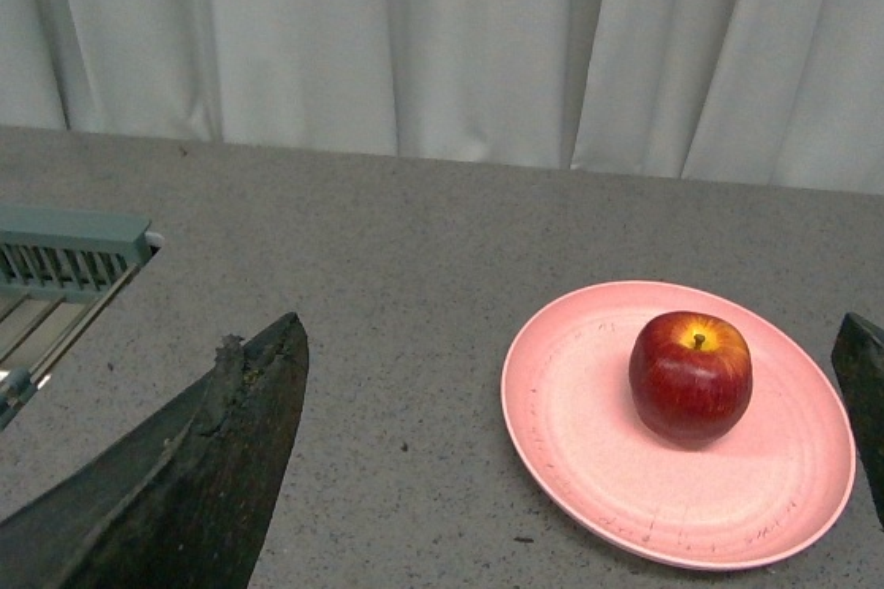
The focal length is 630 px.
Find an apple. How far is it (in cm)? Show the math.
Location: (691, 368)
Endpoints: (690, 312), (690, 444)
Size in the image = 444 - 312 = 132 px
Real size: about 8.2 cm
Depth = focal length * real size / size in the image = 630 * 8.2 / 132 = 39.1 cm
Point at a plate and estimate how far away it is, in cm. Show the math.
Location: (748, 501)
Endpoints: (514, 344), (841, 507)
Size in the image = sqrt((841 - 514)^2 + (507 - 344)^2) = 365 px
Real size: about 22.3 cm
Depth = focal length * real size / size in the image = 630 * 22.3 / 365 = 38.5 cm
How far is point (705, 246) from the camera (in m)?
0.618
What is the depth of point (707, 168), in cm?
72.1
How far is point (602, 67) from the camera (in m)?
0.659
